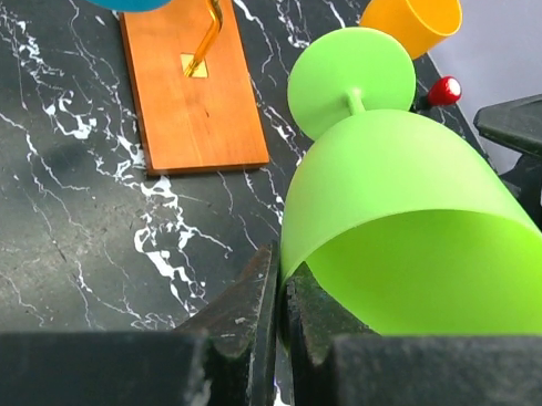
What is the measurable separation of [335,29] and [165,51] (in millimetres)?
261

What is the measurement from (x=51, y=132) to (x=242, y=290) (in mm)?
327

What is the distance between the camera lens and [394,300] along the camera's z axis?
15.7cm

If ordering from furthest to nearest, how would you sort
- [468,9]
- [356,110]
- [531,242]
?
[468,9] > [356,110] > [531,242]

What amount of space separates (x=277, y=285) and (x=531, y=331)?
0.078 m

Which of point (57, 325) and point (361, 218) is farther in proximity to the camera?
point (57, 325)

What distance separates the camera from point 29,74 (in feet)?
1.222

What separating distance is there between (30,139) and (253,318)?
1.117 ft

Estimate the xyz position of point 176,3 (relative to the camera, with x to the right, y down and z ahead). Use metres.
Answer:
(-0.095, -0.201, 0.440)

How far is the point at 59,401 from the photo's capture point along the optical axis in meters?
0.031

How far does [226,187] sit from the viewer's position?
1.423 feet

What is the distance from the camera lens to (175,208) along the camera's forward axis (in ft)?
1.320

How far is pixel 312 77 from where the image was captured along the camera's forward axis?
240 mm

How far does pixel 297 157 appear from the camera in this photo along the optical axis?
0.488m

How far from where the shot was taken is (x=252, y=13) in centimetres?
51.3

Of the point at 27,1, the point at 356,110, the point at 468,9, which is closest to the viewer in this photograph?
the point at 356,110

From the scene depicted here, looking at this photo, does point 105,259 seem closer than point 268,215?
Yes

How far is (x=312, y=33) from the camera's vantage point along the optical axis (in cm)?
55.3

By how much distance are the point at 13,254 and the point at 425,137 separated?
1.046ft

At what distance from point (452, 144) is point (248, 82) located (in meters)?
0.354

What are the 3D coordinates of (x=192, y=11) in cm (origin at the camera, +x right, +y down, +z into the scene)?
(-8.0, -19.6, 44.7)

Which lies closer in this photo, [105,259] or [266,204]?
[105,259]

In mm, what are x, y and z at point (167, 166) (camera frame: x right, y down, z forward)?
(-91, -32, 388)
